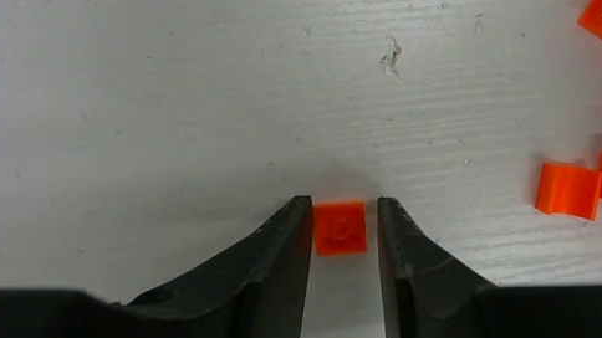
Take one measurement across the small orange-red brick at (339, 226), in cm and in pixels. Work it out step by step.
Actual size ≈ 1.7 cm
Edge pixels: (337, 201), (342, 254)
Apparent size = √((342 - 337)² + (254 - 201)²) = 53 px
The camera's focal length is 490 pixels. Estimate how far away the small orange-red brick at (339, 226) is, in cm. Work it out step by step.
Distance = focal length × actual size / apparent size = 490 × 1.7 / 53 = 15.7 cm
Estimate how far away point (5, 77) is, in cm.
14.4
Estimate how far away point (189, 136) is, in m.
0.150
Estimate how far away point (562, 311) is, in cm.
3.3
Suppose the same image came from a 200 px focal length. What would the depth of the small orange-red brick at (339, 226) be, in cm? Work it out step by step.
Distance = focal length × actual size / apparent size = 200 × 1.7 / 53 = 6.4 cm
